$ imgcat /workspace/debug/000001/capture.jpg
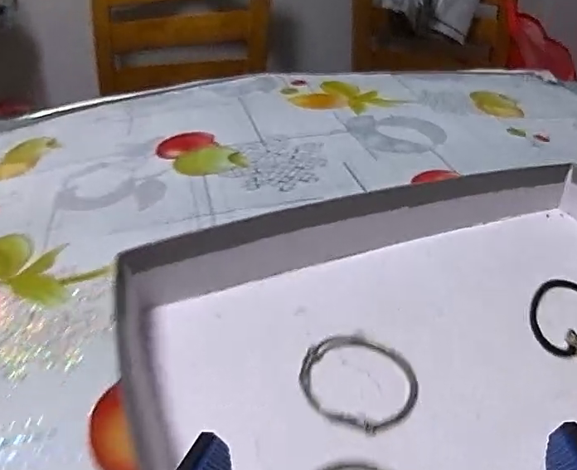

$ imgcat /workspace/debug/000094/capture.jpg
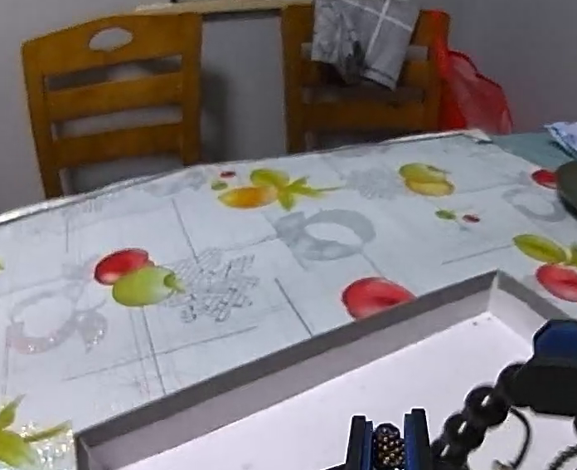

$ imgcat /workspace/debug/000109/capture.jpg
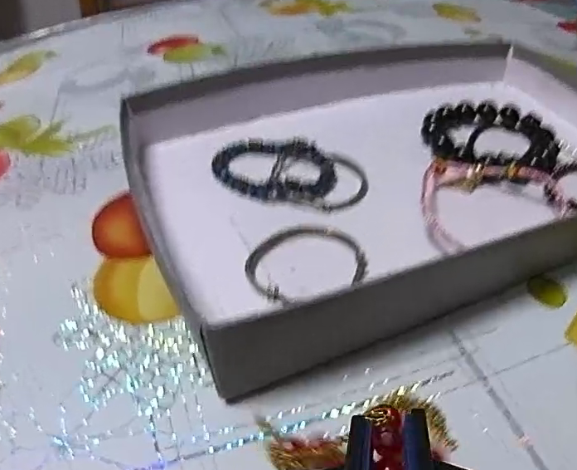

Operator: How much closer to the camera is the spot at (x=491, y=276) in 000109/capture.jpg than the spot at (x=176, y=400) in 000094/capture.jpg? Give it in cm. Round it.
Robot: 7 cm
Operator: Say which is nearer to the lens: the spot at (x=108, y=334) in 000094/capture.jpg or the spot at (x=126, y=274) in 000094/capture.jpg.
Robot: the spot at (x=108, y=334) in 000094/capture.jpg
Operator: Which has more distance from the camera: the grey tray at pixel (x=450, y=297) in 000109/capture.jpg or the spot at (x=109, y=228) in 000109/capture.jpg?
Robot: the spot at (x=109, y=228) in 000109/capture.jpg
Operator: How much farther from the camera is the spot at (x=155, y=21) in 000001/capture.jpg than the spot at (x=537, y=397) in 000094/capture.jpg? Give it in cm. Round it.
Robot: 95 cm
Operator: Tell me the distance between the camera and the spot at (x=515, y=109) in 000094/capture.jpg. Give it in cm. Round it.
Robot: 132 cm
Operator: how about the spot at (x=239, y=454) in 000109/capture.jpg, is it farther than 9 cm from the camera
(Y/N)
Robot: Y
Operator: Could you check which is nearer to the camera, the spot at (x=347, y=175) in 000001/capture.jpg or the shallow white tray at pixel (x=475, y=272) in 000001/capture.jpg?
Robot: the shallow white tray at pixel (x=475, y=272) in 000001/capture.jpg
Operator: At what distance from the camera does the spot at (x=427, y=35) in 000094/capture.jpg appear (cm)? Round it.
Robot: 119 cm
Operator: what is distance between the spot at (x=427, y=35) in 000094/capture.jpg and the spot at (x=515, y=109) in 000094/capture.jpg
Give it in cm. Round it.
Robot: 35 cm
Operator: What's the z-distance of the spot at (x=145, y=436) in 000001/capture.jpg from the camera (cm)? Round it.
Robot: 16 cm
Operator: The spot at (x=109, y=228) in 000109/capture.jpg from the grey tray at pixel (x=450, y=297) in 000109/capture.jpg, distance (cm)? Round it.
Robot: 16 cm
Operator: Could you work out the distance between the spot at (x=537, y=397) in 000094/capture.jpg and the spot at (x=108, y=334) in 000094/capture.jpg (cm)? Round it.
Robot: 31 cm
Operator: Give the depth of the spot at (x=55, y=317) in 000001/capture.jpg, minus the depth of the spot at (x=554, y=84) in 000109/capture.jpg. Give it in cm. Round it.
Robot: -8 cm
